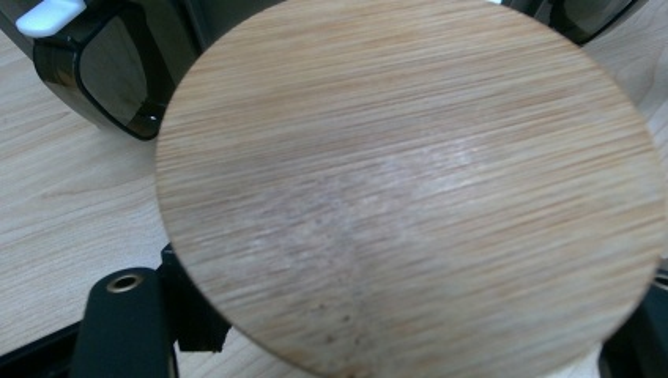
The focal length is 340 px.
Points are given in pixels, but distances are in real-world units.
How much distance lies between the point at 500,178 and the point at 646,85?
283 mm

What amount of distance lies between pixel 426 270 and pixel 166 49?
0.410ft

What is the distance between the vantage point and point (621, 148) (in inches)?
2.37

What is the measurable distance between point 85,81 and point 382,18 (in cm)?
10.5

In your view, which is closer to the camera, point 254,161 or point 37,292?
point 254,161

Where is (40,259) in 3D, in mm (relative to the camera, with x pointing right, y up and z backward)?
(-156, -37, -180)

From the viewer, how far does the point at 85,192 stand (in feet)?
0.65

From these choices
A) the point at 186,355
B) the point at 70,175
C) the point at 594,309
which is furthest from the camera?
the point at 70,175

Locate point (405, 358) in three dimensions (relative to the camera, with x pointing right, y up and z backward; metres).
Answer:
(0.010, -0.024, -0.047)

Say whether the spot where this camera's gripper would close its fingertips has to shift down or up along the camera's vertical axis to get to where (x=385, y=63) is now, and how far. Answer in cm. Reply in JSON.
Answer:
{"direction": "up", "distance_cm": 3.2}

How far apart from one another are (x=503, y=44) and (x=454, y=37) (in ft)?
0.03

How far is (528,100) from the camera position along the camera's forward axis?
0.06 meters

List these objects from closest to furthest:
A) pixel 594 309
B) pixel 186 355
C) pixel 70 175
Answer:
1. pixel 594 309
2. pixel 186 355
3. pixel 70 175

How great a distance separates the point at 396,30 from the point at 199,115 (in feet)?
0.14

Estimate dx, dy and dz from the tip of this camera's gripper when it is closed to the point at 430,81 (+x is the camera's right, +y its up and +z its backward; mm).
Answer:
(9, 28, 48)

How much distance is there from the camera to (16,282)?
17.4 cm

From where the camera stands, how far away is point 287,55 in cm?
6.8

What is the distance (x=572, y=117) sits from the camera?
0.206 ft

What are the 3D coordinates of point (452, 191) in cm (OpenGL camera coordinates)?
(2.0, 0.0, -5.7)

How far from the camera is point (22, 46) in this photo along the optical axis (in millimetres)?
155

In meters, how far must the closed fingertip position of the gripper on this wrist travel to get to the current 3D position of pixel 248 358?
0.10

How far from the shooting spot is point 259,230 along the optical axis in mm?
54

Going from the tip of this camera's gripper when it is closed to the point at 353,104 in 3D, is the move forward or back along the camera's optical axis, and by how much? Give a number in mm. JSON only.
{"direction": "back", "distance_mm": 50}

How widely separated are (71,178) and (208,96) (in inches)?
7.50

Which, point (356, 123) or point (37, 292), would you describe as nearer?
point (356, 123)

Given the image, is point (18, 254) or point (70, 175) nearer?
point (18, 254)

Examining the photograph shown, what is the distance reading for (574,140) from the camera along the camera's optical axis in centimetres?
6.1
